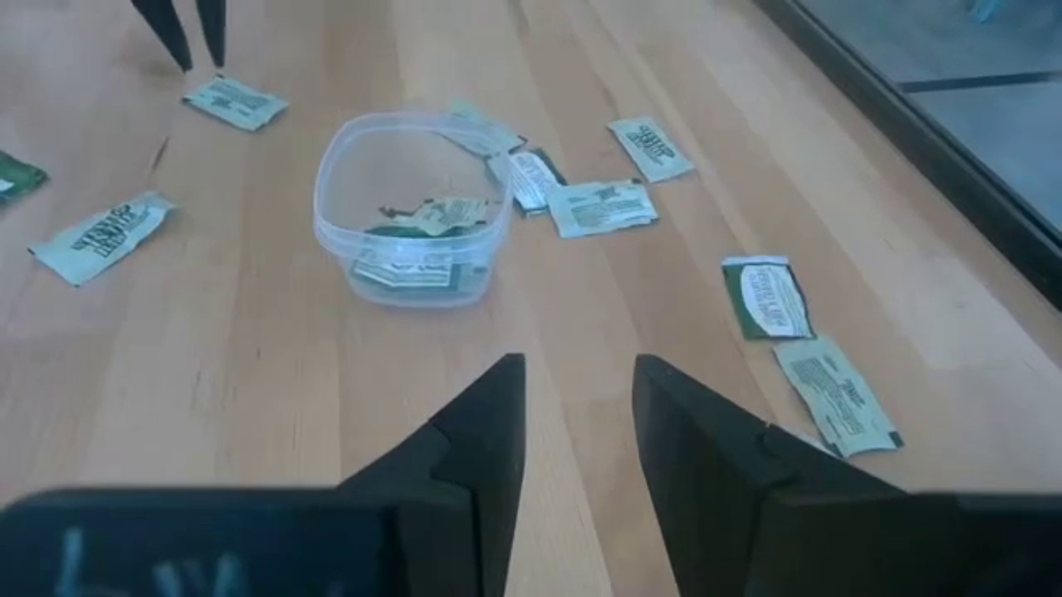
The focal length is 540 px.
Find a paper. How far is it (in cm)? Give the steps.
Location: (853, 423)
Edge pixels: (801, 340), (869, 450)
Apparent span = sqrt((869 - 801)^2 + (450 - 340)^2) = 129 px
True span ≈ 5.7 cm
Depth = focal length * true span / apparent span = 540 * 5.7 / 129 = 23.9 cm
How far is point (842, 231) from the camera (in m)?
0.32
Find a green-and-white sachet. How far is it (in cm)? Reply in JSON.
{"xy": [760, 282], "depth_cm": 28.5}
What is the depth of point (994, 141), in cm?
189.2
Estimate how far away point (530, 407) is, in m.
0.23
